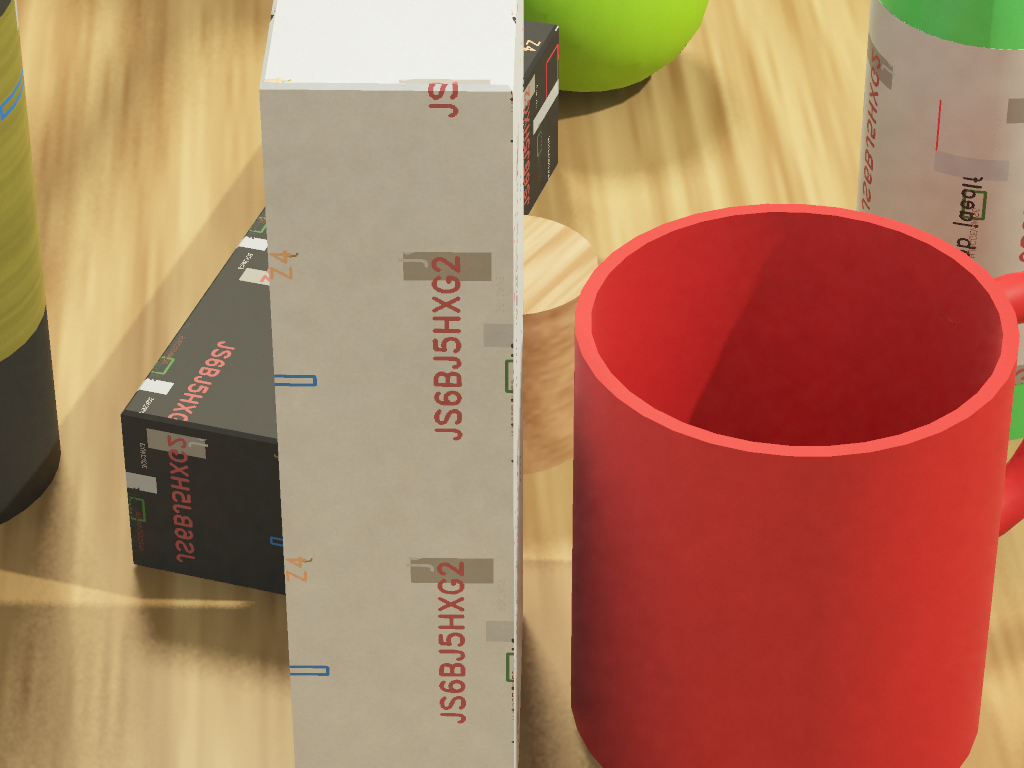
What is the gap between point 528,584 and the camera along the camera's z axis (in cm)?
69.3

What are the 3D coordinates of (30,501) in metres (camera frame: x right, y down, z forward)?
(-0.103, 0.025, 0.715)

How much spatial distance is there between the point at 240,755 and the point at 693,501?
0.378 feet

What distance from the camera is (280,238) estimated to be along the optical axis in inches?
20.88

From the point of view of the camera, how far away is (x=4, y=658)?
2.212 feet

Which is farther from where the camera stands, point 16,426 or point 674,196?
point 674,196

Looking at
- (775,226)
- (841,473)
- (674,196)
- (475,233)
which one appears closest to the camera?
(475,233)

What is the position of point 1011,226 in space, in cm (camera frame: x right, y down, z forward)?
(10.4, -3.3, 70.0)

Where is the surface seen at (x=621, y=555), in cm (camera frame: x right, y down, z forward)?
(2.0, 3.1, 61.2)

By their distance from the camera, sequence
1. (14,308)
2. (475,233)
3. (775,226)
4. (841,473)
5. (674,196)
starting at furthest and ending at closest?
(674,196)
(14,308)
(775,226)
(841,473)
(475,233)

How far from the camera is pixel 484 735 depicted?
0.591 metres

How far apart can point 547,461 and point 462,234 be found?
0.199 metres

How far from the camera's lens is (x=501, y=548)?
1.857ft

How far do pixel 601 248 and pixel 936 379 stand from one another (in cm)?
16.3

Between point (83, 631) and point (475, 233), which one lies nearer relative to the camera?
point (475, 233)

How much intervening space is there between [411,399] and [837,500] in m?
0.084

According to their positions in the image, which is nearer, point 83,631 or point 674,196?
point 83,631

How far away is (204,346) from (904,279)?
0.148 metres

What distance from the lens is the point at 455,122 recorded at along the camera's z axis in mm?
517

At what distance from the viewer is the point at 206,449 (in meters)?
0.673

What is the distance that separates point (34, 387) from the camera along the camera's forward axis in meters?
0.703

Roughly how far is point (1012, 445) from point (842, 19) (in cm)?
18.9

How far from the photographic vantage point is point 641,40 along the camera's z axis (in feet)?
2.705
